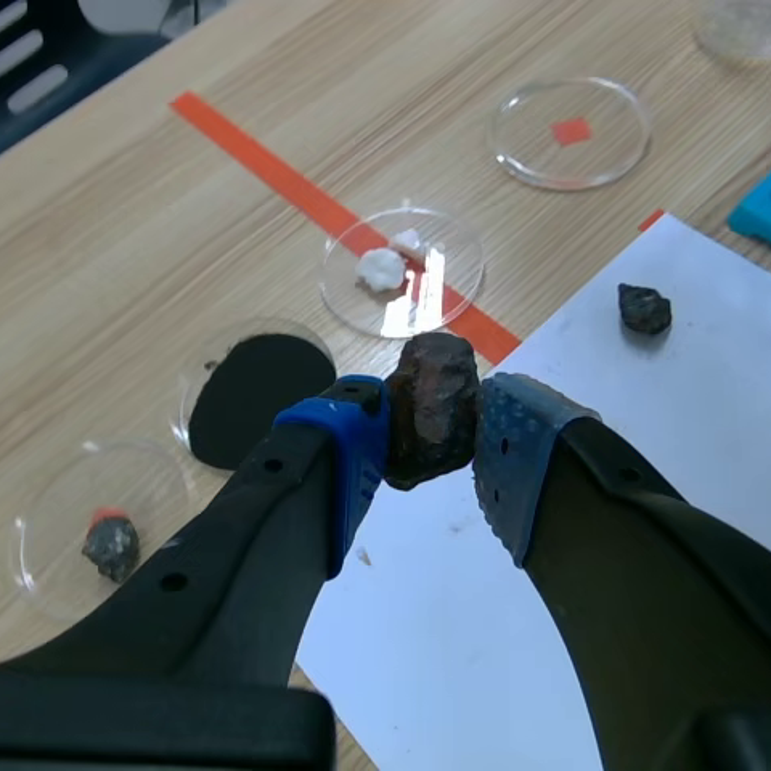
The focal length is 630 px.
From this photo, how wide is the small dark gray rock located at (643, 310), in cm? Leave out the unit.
2.2
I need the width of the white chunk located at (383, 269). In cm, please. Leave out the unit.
2.5
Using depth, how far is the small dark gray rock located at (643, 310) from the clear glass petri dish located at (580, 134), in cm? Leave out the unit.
14.0
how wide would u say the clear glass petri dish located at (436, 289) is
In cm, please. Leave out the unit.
9.0
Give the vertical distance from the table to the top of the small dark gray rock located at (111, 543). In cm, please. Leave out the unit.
2.1
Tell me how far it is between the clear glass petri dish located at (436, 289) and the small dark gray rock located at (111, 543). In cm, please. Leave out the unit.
20.4
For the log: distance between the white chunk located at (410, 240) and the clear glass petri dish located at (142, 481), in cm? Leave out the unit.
18.9
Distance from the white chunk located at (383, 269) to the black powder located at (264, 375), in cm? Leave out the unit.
8.4
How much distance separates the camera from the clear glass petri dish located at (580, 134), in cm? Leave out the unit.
37.5
